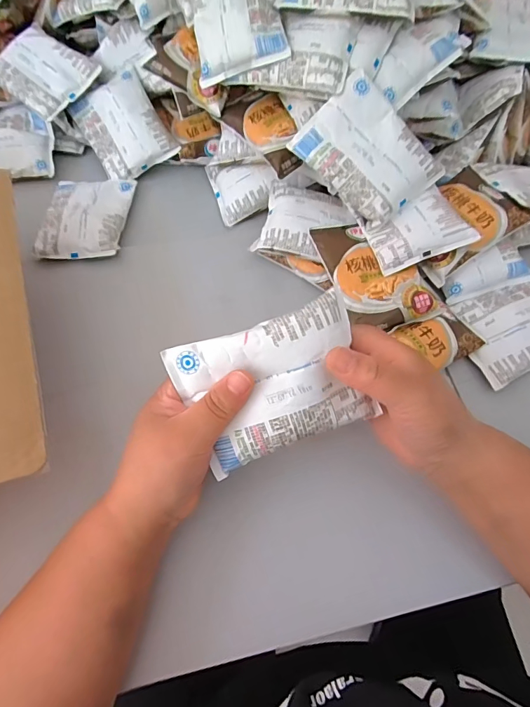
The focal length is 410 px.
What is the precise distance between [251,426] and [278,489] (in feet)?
0.344

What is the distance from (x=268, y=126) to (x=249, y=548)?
413 millimetres

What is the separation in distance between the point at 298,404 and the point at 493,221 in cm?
29.9

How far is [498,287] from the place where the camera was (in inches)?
17.03

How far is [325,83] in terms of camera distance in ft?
1.286

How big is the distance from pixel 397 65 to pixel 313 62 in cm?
8.2

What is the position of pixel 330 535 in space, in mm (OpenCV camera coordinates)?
(56, 155, 349)

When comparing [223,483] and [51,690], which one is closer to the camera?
[51,690]

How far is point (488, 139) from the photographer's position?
1.572ft

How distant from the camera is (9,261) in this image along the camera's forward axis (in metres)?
0.334

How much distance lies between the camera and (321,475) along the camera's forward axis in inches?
14.19

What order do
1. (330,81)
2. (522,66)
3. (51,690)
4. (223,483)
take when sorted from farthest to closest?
(522,66) → (330,81) → (223,483) → (51,690)

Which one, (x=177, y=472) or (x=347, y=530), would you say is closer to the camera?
(x=177, y=472)

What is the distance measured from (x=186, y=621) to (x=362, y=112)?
0.464 m

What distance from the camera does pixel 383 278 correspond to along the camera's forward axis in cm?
39.7

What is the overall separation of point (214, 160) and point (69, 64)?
0.700 ft

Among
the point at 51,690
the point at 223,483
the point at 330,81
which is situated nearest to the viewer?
the point at 51,690

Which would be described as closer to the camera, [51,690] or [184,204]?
[51,690]

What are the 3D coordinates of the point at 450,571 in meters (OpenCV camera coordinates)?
(0.147, 0.173, 0.325)

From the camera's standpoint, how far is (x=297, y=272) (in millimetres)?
440

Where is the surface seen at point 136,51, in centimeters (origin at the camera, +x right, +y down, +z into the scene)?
(-15.9, -37.4, 50.9)

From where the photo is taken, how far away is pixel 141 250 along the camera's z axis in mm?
470

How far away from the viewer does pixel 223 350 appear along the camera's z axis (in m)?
0.273
